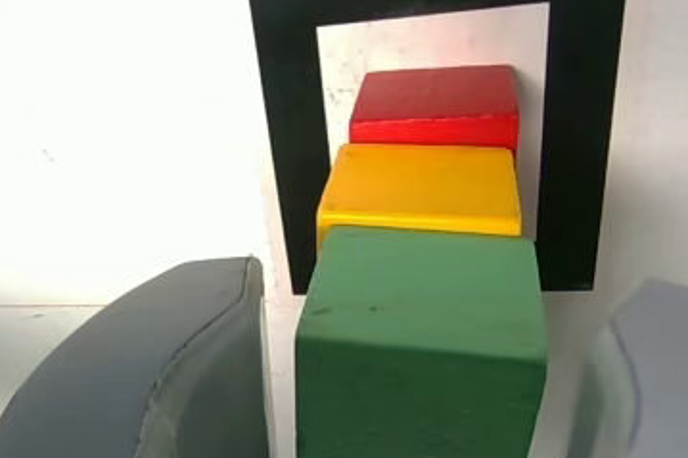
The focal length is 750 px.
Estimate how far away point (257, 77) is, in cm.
22.1
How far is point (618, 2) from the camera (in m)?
0.19
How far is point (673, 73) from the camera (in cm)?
19.5
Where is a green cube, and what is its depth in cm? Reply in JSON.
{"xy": [420, 342], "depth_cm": 11.6}
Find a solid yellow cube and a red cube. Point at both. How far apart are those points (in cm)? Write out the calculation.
Solid yellow cube: pixel (420, 188), depth: about 15.9 cm
Red cube: pixel (462, 104), depth: about 18.3 cm
Gap in the image plane: about 3.0 cm
Depth gap = 18.3 - 15.9 = 2.4 cm
Distance = sqrt(gap in the image plane^2 + depth gap^2) = sqrt(3.0^2 + 2.4^2) = 3.8 cm
